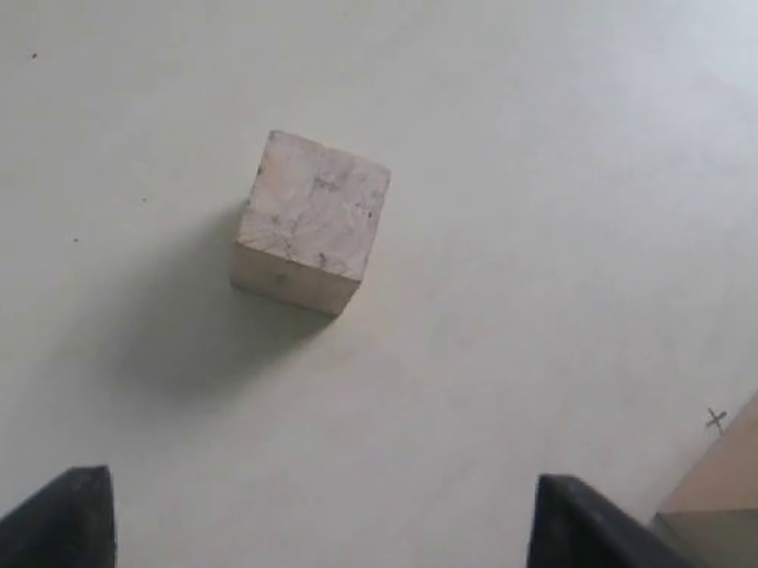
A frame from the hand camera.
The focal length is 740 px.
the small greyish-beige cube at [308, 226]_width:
3.7 cm.
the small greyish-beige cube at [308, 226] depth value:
21.6 cm.
